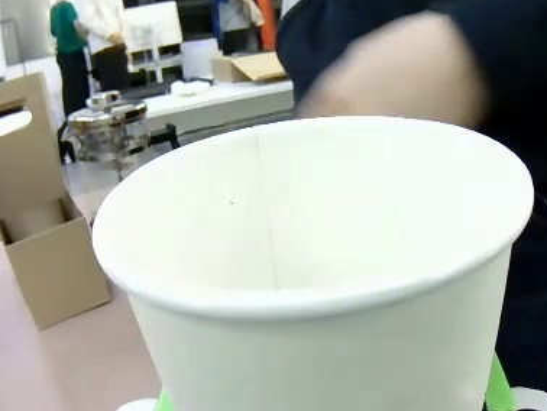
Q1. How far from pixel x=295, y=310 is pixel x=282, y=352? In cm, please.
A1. 0.8 cm

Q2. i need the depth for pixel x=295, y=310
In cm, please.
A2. 6.5 cm

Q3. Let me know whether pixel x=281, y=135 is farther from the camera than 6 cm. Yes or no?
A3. Yes

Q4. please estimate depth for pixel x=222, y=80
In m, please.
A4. 1.895 m

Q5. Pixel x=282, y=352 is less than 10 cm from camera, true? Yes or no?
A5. Yes

